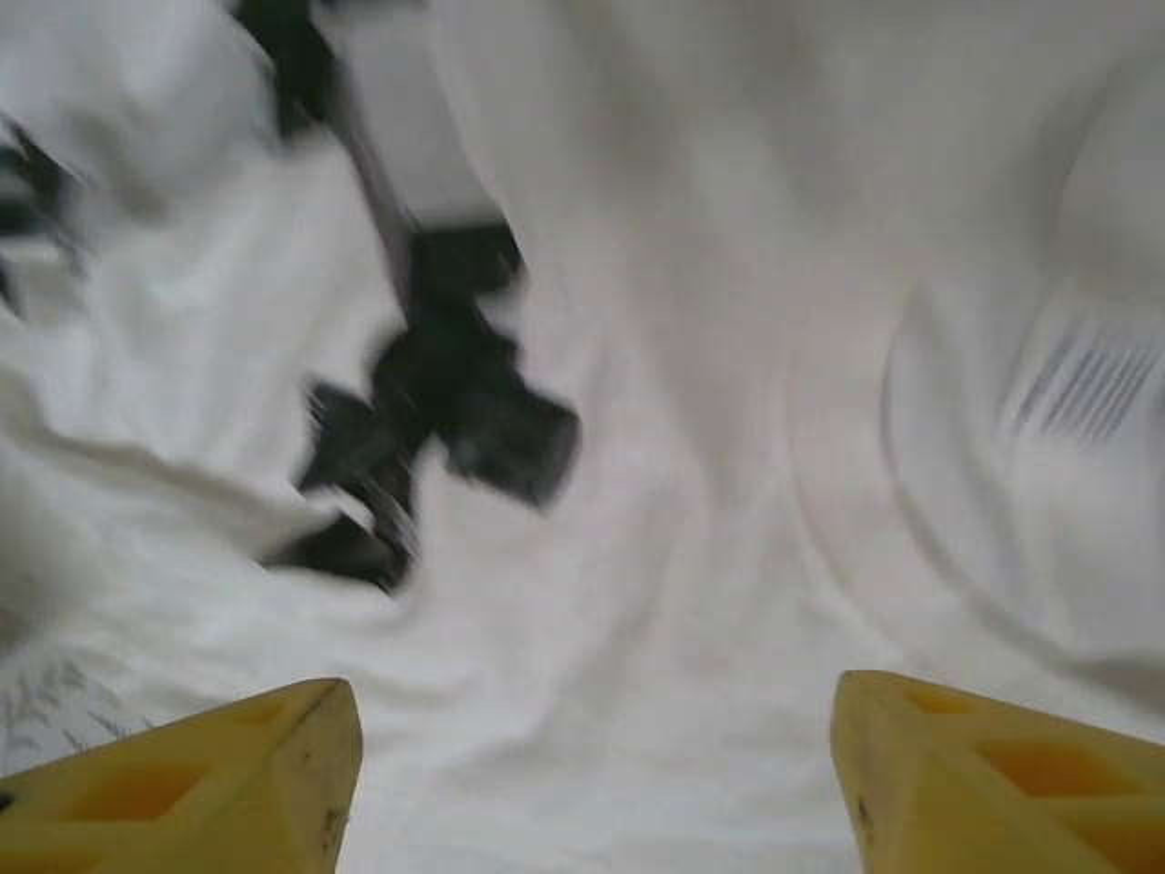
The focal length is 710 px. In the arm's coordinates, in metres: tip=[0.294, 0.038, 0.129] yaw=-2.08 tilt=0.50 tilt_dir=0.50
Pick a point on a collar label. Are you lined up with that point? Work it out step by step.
Collar label: at (1083, 383)
Where the gripper would land: (765, 497)
Error right in the image ≈ 0.071 m
Error up in the image ≈ 0.034 m
Image right, in the arm's axes = (cos(yaw), sin(yaw)) = (cos(-2.08), sin(-2.08)) = (-0.487, -0.873)
Image up, in the arm's axes = (-sin(yaw), cos(yaw)) = (0.873, -0.487)
Move = error right * image right + error up * image up = 0.071 * (-0.487, -0.873) + 0.034 * (0.873, -0.487) = (-0.005, -0.079) m
Target = tip + move = (0.294, 0.038) + (-0.005, -0.079) = (0.289, -0.041) m
Distance to move = sqrt((-0.005)^2 + (-0.079)^2) = 0.079 m
Lined up (within 0.02 m)? 0.079 >= 0.02, so no
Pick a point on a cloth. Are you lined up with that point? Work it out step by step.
Cloth: at (729, 548)
Where the gripper would land: (765, 497)
Error right in the image ≈ -0.010 m
Error up in the image ≈ -0.016 m
Image right, in the arm's axes = (cos(yaw), sin(yaw)) = (cos(-2.08), sin(-2.08)) = (-0.487, -0.873)
Image up, in the arm's axes = (-sin(yaw), cos(yaw)) = (0.873, -0.487)
Move = error right * image right + error up * image up = -0.010 * (-0.487, -0.873) + (-0.016) * (0.873, -0.487) = (-0.009, 0.017) m
Target = tip + move = (0.294, 0.038) + (-0.009, 0.017) = (0.285, 0.055) m
Distance to move = sqrt((-0.009)^2 + 0.017^2) = 0.019 m
Lined up (within 0.02 m)? 0.019 < 0.02, so yes
